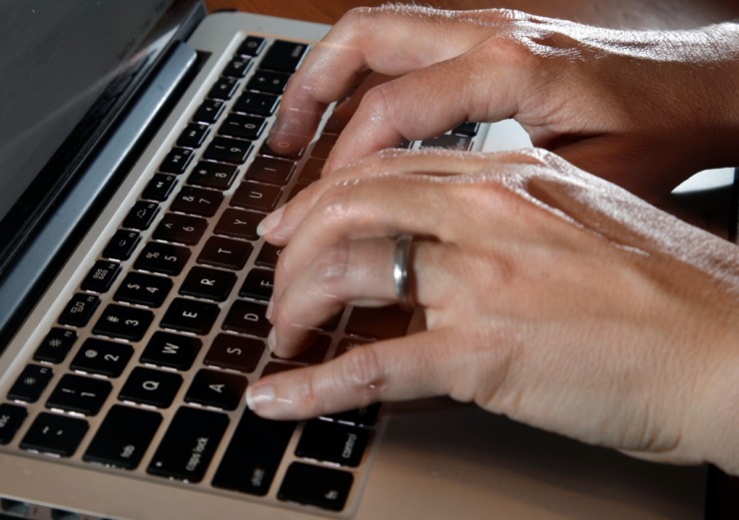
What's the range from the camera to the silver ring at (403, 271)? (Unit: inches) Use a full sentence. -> Measured from the camera, the silver ring at (403, 271) is 15.9 in away.
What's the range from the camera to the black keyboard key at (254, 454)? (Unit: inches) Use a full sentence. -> Measured from the camera, the black keyboard key at (254, 454) is 16.3 in away.
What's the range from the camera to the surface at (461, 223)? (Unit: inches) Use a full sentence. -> Measured from the camera, the surface at (461, 223) is 16.2 in away.
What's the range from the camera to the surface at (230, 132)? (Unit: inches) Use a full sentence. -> Measured from the camera, the surface at (230, 132) is 20.9 in away.
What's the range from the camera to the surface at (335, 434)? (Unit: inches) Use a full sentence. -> Measured from the camera, the surface at (335, 434) is 16.5 in away.
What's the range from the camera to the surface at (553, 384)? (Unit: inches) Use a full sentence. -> Measured from the camera, the surface at (553, 384) is 15.6 in away.
